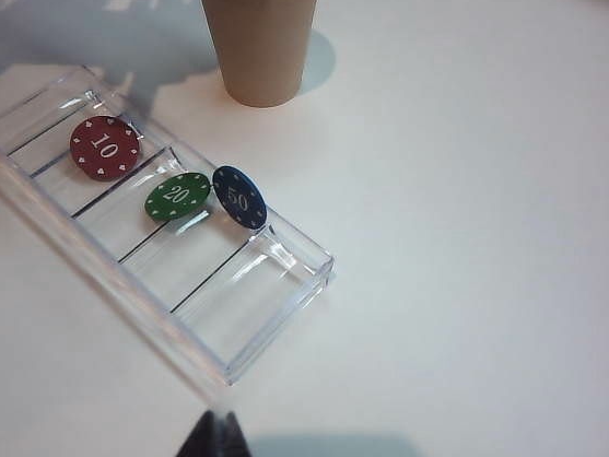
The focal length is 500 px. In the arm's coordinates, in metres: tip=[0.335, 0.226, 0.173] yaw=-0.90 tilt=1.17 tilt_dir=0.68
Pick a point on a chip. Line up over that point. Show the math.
Chip: at (104, 147)
Where the gripper would land: below the image
Gap right in the image ≈ -0.093 m
Gap up in the image ≈ 0.177 m
Image right, in the arm's axes = (cos(yaw), sin(yaw)) = (cos(-0.90), sin(-0.90)) = (0.622, -0.783)
Image up, in the arm's axes = (-sin(yaw), cos(yaw)) = (0.783, 0.622)
Move = gap right × image right + gap up × image up = -0.093 × (0.622, -0.783) + 0.177 × (0.783, 0.622) = (0.081, 0.183) m
New position = tip + move = (0.335, 0.226) + (0.081, 0.183) = (0.416, 0.409) m
Distance to move = √(0.081² + 0.183²) = 0.200 m
Lined up before the move (within 0.02 m)? 0.200 ≥ 0.02, so no
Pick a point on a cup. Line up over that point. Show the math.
Cup: at (257, 1)
Where the gripper would land: below the image
Gap right in the image ≈ -0.002 m
Gap up in the image ≈ 0.213 m
Image right, in the arm's axes = (cos(yaw), sin(yaw)) = (cos(-0.90), sin(-0.90)) = (0.622, -0.783)
Image up, in the arm's axes = (-sin(yaw), cos(yaw)) = (0.783, 0.622)
Move = gap right × image right + gap up × image up = -0.002 × (0.622, -0.783) + 0.213 × (0.783, 0.622) = (0.166, 0.134) m
New position = tip + move = (0.335, 0.226) + (0.166, 0.134) = (0.501, 0.360) m
Distance to move = √(0.166² + 0.134²) = 0.213 m
Lined up before the move (within 0.02 m)? 0.213 ≥ 0.02, so no
